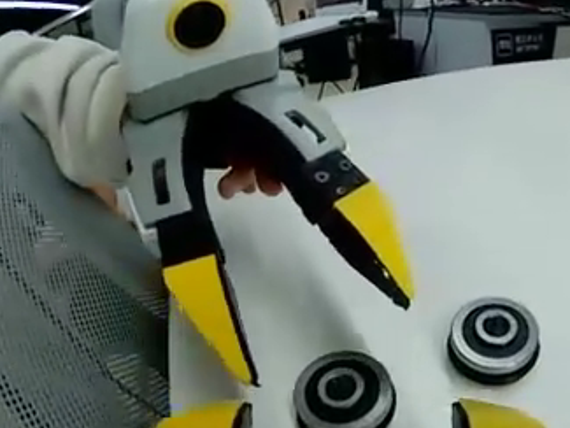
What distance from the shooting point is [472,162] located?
302 millimetres

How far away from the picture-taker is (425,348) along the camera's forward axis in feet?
0.535

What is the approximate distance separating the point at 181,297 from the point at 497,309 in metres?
0.136

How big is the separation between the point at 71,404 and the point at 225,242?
173mm

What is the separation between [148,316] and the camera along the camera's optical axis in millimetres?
225

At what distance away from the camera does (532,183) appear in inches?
9.93

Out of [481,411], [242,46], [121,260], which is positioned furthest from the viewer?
[121,260]

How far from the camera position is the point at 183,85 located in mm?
158

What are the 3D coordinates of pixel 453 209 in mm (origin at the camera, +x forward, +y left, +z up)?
(251, -122, 4)

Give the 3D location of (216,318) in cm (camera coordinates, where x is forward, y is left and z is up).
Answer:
(12.2, 2.4, -3.5)

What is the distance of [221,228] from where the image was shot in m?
0.307

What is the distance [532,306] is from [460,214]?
96 millimetres

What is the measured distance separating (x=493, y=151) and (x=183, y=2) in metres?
0.301

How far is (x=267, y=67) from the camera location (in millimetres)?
172

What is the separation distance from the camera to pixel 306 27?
62.0 cm

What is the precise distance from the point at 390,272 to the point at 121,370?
0.502 feet

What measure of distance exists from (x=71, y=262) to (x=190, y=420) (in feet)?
0.475

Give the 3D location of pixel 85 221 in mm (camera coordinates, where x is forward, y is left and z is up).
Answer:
(227, 137, -4)

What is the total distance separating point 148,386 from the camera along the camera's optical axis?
185 mm

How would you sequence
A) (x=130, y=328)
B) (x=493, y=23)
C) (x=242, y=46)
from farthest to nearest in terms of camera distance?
(x=493, y=23)
(x=130, y=328)
(x=242, y=46)

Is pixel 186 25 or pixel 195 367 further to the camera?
pixel 195 367

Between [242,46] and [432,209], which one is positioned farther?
[432,209]

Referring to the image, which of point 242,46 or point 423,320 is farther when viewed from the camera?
point 423,320
